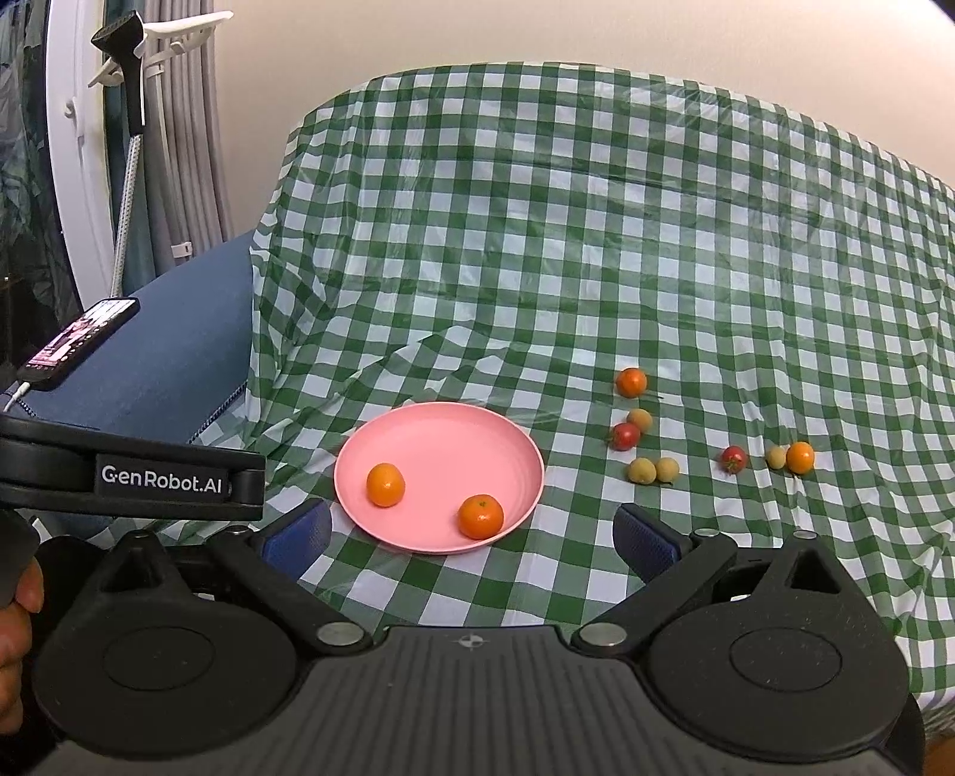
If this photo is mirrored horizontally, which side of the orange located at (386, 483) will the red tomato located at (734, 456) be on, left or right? Left
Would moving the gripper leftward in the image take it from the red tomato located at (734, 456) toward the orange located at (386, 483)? Yes
